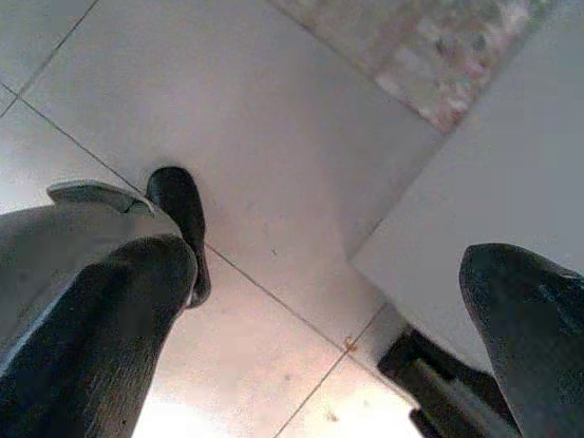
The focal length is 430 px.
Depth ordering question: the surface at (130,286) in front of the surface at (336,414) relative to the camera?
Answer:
Yep.
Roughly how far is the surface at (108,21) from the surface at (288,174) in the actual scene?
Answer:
Approximately 324 millimetres.
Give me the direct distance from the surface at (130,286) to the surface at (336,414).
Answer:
Approximately 663 millimetres.
